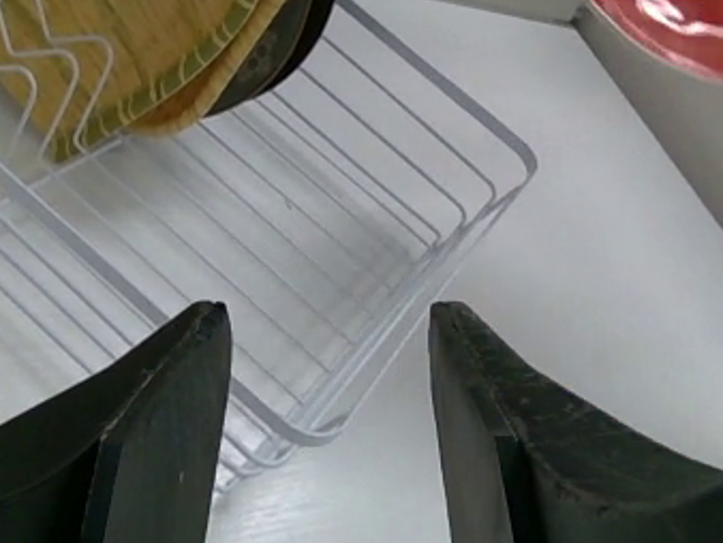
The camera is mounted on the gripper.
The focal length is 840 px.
Tell me if the surface at (653, 428) is nearer to the camera than 40 centimetres.
A. Yes
B. No
B. No
Please give distance of the surface at (116, 105) from the surface at (28, 392).
A. 10.0 centimetres
B. 5.9 centimetres
C. 17.0 centimetres
C. 17.0 centimetres
I want to know how far the surface at (28, 392) is from the camera.
A. 29.1 centimetres
B. 41.6 centimetres
C. 59.4 centimetres
B. 41.6 centimetres
What distance separates the surface at (497, 370) from the camera?
A. 2.7 centimetres
B. 10.7 centimetres
C. 5.3 centimetres
B. 10.7 centimetres
please estimate depth for the surface at (572, 206)
A. 291.1 centimetres
B. 150.1 centimetres
C. 564.6 centimetres
D. 77.4 centimetres
D. 77.4 centimetres
Less than 19 centimetres from the camera: is that where the surface at (1, 456) is?
A. No
B. Yes
B. Yes
